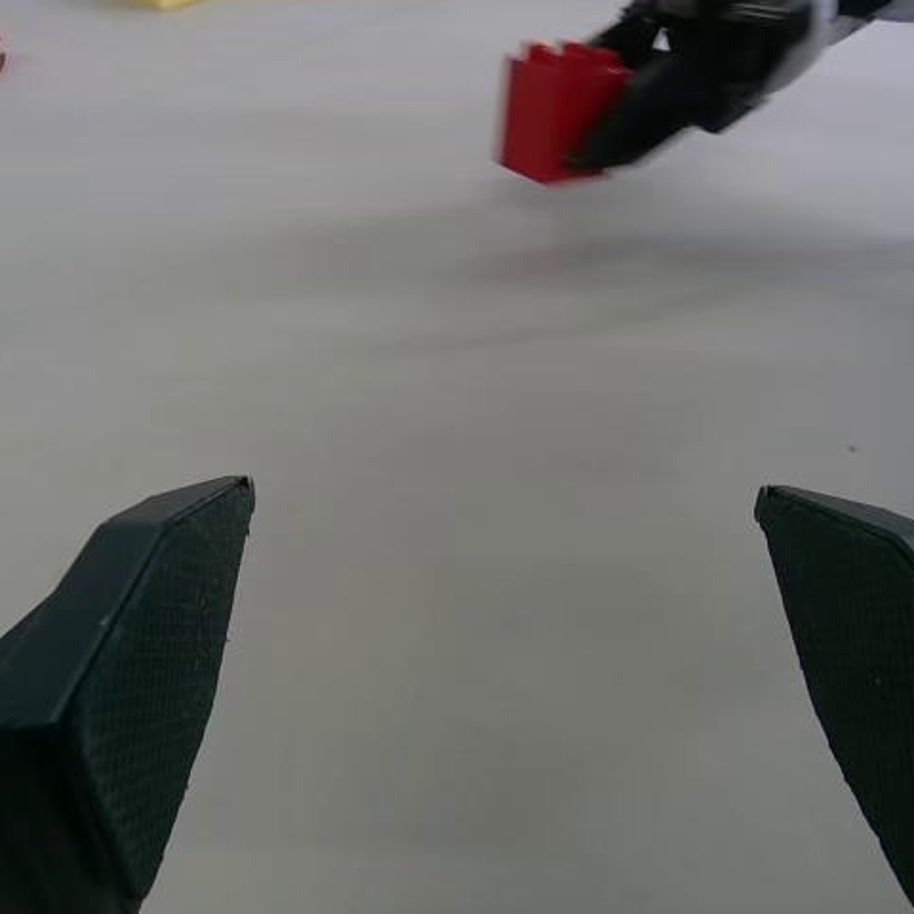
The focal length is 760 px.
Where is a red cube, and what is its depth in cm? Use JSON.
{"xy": [555, 109], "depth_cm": 28.5}
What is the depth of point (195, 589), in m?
0.080
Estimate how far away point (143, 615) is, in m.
0.068
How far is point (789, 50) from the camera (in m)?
0.265
